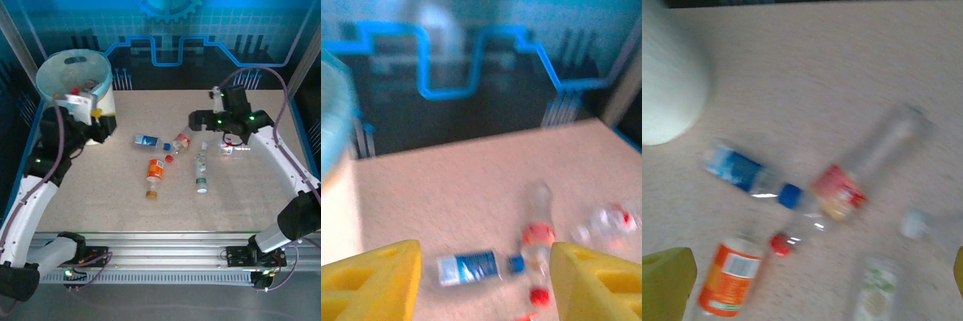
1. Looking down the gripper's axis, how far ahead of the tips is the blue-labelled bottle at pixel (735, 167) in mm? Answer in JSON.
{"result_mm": 243}
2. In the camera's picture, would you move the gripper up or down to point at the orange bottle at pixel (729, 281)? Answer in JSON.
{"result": "down"}
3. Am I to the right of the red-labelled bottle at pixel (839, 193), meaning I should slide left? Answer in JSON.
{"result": false}
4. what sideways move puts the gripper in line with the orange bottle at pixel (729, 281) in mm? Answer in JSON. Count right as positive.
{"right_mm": -108}
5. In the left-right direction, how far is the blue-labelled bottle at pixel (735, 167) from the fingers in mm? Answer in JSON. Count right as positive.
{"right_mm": -115}
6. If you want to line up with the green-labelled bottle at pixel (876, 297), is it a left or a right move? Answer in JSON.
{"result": "right"}
